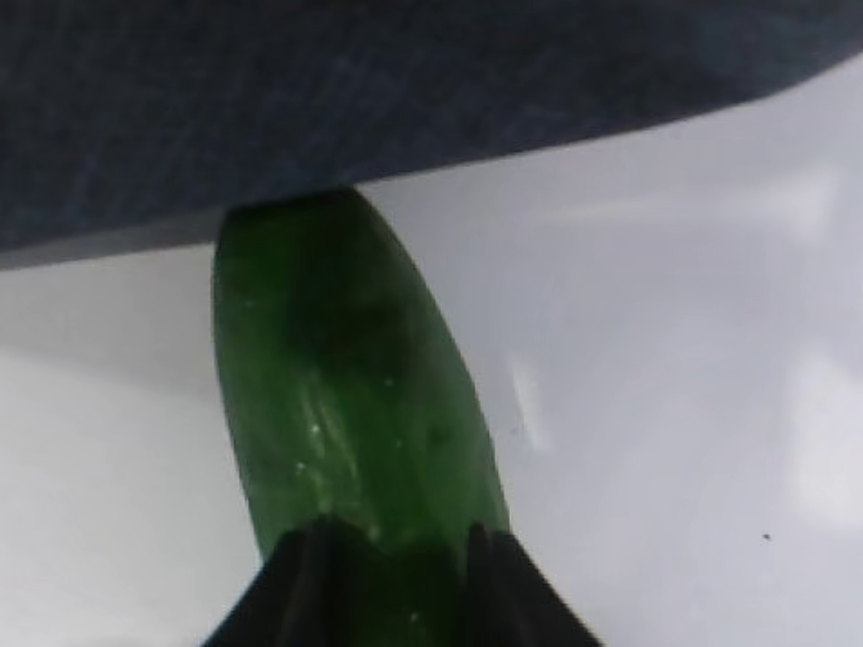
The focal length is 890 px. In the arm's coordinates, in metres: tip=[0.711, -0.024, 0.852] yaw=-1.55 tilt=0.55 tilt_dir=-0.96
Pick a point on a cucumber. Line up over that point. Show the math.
Cucumber: at (345, 395)
Going straight down, the gripper lands at: (392, 583)
Error right in the picture ≈ -0.007 m
Error up in the picture ≈ 0.026 m
Picture right, in the arm's axes = (cos(yaw), sin(yaw)) = (cos(-1.55), sin(-1.55)) = (0.021, -1.000)
Picture up, in the arm's axes = (-sin(yaw), cos(yaw)) = (1.000, 0.021)
Move = error right × picture right + error up × picture up = -0.007 × (0.021, -1.000) + 0.026 × (1.000, 0.021) = (0.026, 0.008) m
Target = tip + move = (0.711, -0.024) + (0.026, 0.008) = (0.737, -0.016) m
Length of the move = √(0.026² + 0.008²) = 0.027 m
Lined up to begin with (within 0.02 m)? 0.027 ≥ 0.02, so no
